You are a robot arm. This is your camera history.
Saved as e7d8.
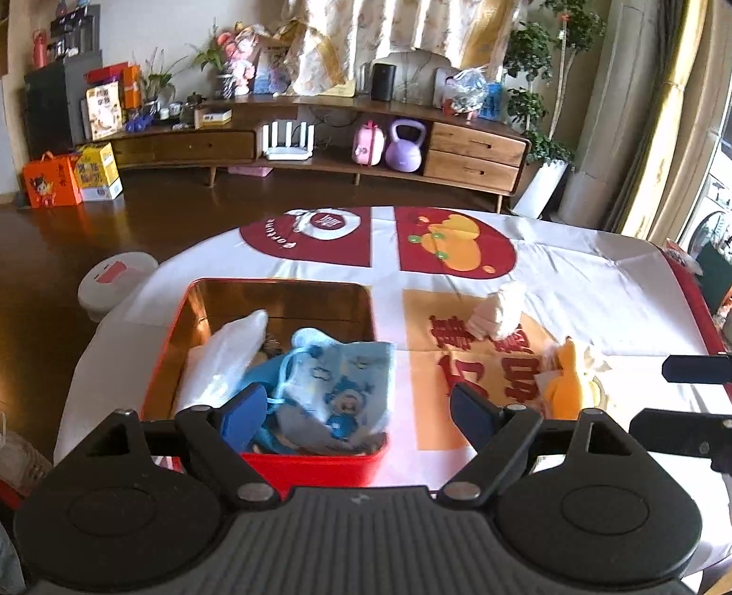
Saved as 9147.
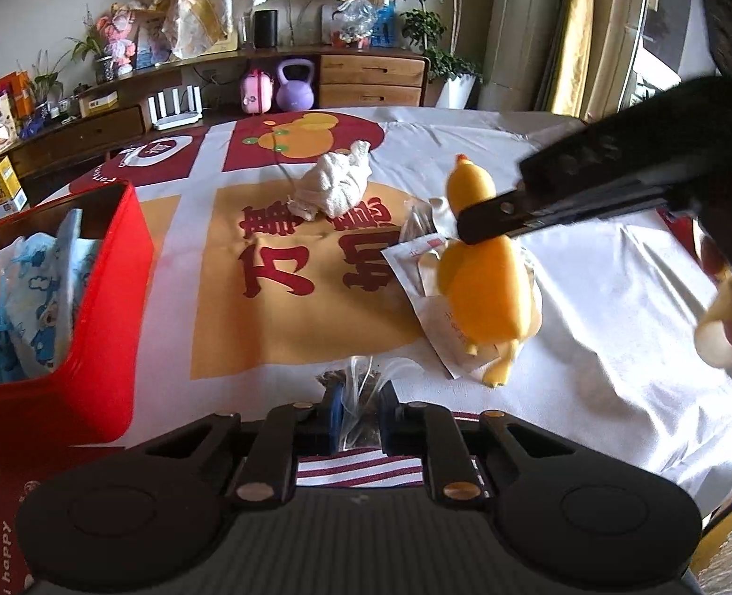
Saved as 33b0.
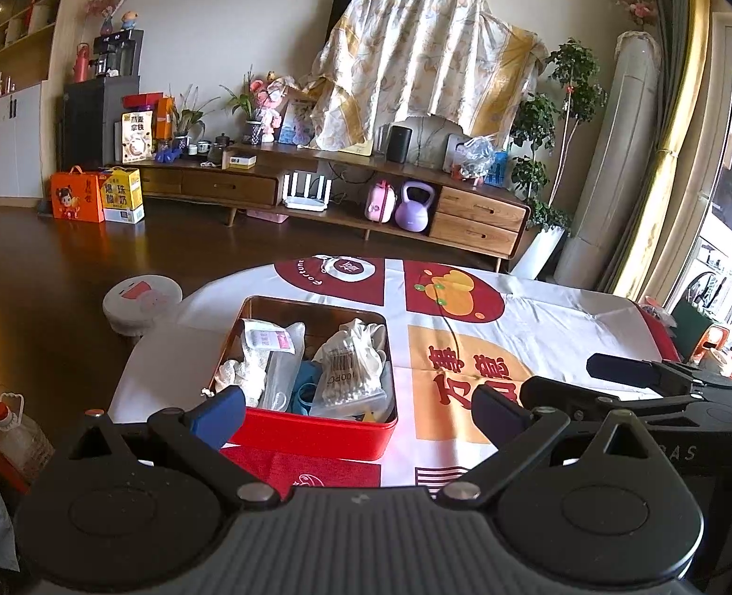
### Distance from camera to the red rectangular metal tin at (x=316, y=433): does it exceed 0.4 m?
no

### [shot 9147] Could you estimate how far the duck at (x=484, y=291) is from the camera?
Approximately 0.165 m.

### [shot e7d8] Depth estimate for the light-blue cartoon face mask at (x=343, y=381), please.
Depth: 0.261 m.

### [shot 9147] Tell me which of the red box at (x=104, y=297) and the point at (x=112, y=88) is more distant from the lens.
That's the point at (x=112, y=88).

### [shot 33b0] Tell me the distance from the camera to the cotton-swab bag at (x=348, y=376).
0.339 m.

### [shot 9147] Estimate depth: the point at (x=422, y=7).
Around 1.359 m.

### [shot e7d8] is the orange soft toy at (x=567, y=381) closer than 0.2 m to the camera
no

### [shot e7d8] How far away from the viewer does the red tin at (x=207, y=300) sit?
Roughly 0.352 m.

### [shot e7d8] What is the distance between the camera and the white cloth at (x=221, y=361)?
Close to 0.249 m.

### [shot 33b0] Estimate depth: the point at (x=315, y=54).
Roughly 1.672 m.

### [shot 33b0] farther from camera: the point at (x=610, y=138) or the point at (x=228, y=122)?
I think the point at (x=228, y=122).

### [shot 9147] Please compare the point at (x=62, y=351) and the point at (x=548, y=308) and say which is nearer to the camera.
Pretty sure it's the point at (x=62, y=351).

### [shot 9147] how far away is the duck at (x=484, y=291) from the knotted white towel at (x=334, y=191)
About 0.163 m apart.

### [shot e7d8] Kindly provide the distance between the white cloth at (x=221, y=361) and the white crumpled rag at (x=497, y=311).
I get 0.299 m.

